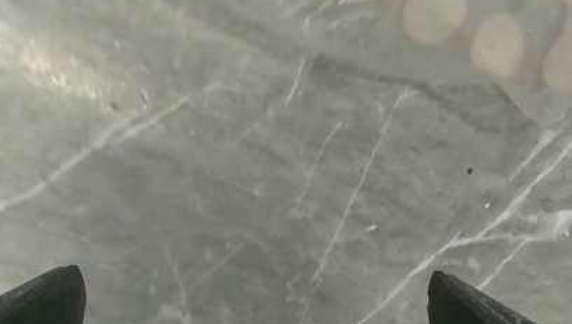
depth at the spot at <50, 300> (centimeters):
13
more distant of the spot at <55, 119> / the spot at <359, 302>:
spot at <359, 302>
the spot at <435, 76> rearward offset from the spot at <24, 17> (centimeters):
5
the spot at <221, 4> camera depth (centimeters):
25
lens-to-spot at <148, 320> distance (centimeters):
25
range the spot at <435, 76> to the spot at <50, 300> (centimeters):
21
